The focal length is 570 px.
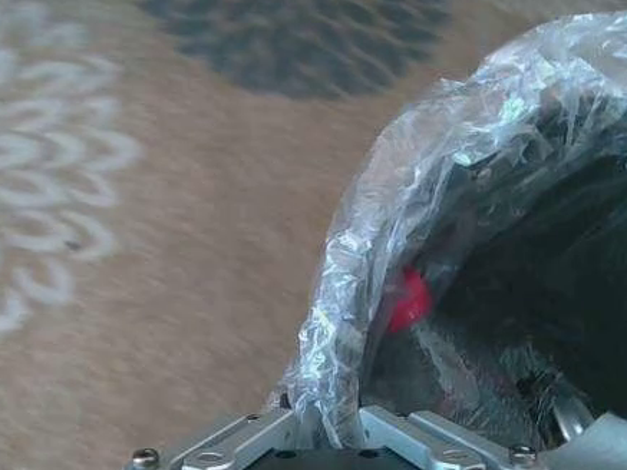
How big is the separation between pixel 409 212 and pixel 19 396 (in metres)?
0.393

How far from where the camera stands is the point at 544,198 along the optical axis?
20.7cm

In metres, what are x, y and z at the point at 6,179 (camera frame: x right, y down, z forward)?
(-0.279, -0.050, 0.502)

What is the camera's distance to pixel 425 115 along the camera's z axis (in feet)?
0.576

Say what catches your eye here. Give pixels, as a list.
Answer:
- clear liner [455, 149]

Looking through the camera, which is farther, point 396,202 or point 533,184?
point 533,184

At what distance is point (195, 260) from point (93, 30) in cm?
27.8

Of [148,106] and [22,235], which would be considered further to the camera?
[148,106]

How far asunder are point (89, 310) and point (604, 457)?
39.5 centimetres

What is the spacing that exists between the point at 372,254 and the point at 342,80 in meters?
0.495

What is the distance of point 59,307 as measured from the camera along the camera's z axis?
46.4cm

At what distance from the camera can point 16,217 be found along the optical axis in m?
0.489

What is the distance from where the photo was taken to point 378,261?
164 millimetres

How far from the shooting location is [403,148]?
0.560ft

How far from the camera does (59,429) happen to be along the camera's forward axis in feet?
1.392

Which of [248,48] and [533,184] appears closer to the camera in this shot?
[533,184]

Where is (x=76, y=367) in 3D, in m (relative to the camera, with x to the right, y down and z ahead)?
(-0.193, 0.109, 0.446)

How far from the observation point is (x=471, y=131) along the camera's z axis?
169 mm
